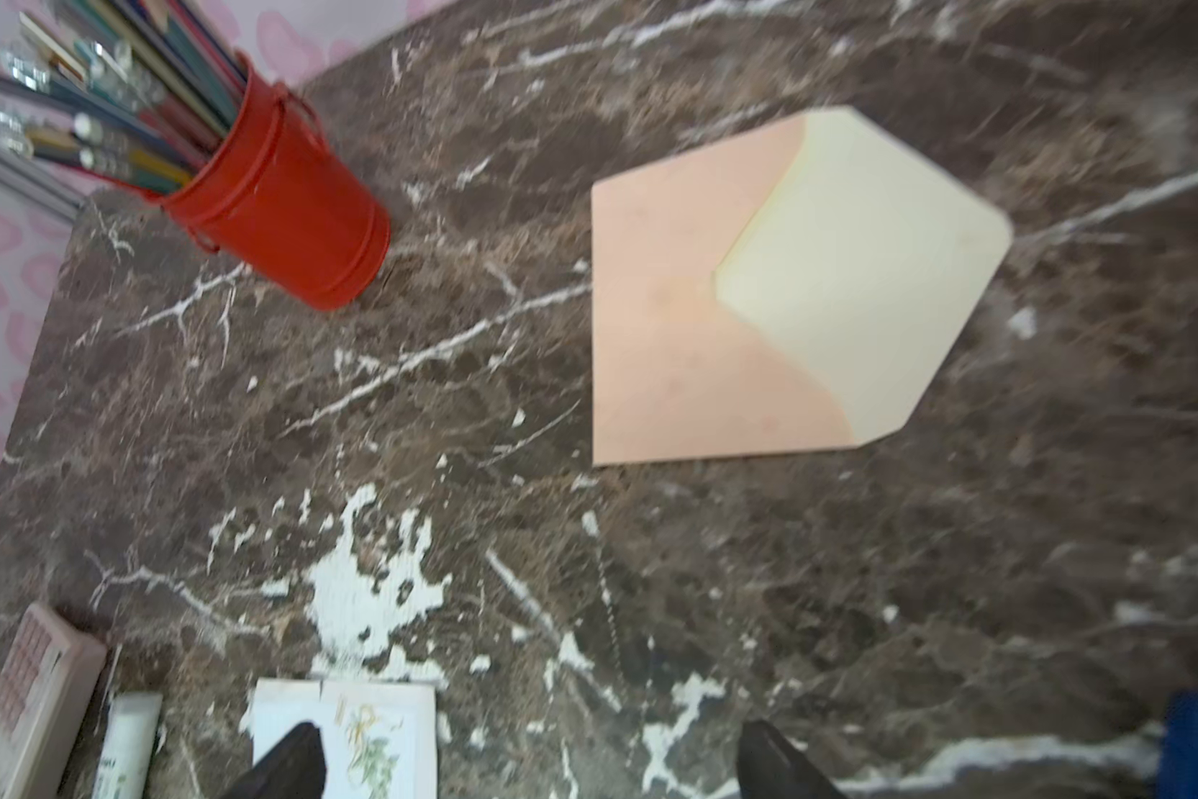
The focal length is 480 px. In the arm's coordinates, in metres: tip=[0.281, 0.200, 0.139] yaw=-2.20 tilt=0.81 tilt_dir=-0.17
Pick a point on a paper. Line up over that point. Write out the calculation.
Paper: pixel (706, 382)
Going straight down, the gripper lands at: (652, 625)
Error right in the picture ~ 0.031 m
Error up in the picture ~ 0.103 m
Picture right, in the arm's axes = (cos(yaw), sin(yaw)) = (cos(-2.20), sin(-2.20)) = (-0.589, -0.808)
Picture up, in the arm's axes = (-sin(yaw), cos(yaw)) = (0.808, -0.589)
Move = error right * picture right + error up * picture up = 0.031 * (-0.589, -0.808) + 0.103 * (0.808, -0.589) = (0.065, -0.086) m
Goal = tip + move = (0.281, 0.200) + (0.065, -0.086) = (0.346, 0.114) m
Distance to move = sqrt(0.065**2 + (-0.086)**2) = 0.108 m
Already lined up (within 0.02 m)? 0.108 >= 0.02, so no
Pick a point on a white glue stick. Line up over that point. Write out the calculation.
White glue stick: pixel (140, 721)
Going straight down, the gripper lands at: (652, 625)
Error right in the picture ~ -0.317 m
Error up in the picture ~ -0.065 m
Picture right, in the arm's axes = (cos(yaw), sin(yaw)) = (cos(-2.20), sin(-2.20)) = (-0.589, -0.808)
Picture up, in the arm's axes = (-sin(yaw), cos(yaw)) = (0.808, -0.589)
Move = error right * picture right + error up * picture up = -0.317 * (-0.589, -0.808) + (-0.065) * (0.808, -0.589) = (0.134, 0.294) m
Goal = tip + move = (0.281, 0.200) + (0.134, 0.294) = (0.415, 0.494) m
Distance to move = sqrt(0.134**2 + 0.294**2) = 0.323 m
Already lined up (within 0.02 m)? 0.323 >= 0.02, so no
